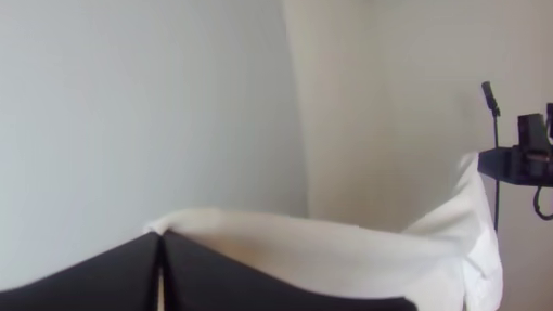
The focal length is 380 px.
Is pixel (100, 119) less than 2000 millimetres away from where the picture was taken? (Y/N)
Y
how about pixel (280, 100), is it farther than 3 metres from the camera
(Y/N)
N
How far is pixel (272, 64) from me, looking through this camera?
About 134.8 centimetres
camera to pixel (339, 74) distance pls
About 171.3 centimetres
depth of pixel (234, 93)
About 118.5 centimetres
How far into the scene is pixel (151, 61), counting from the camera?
About 95.5 centimetres
